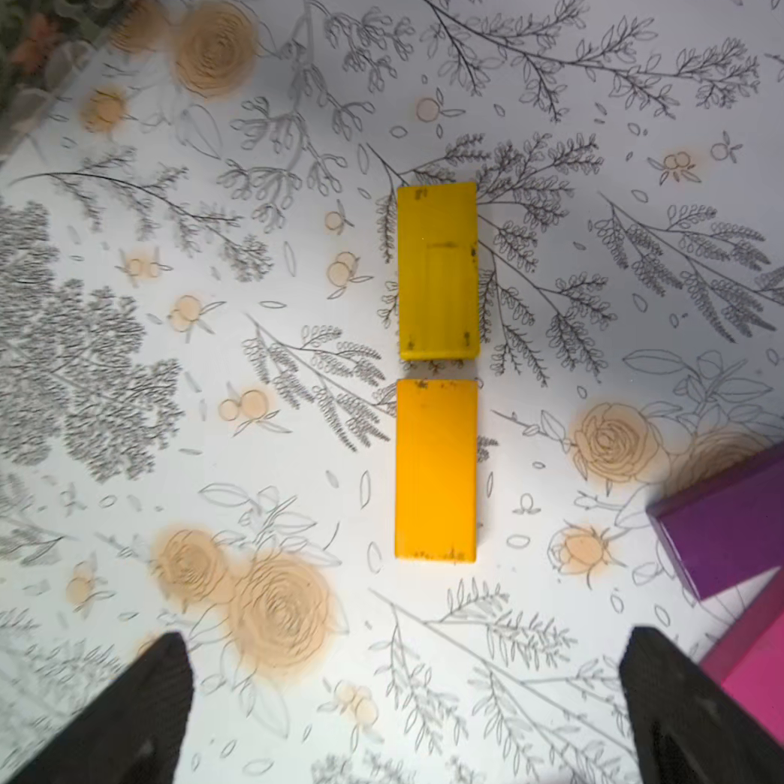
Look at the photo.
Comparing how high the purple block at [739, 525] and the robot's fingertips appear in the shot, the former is higher.
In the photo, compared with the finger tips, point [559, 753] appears lower.
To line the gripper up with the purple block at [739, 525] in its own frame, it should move 11 cm right and 3 cm down.
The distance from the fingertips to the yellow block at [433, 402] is 10 cm.
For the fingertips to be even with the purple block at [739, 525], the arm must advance 7 cm.
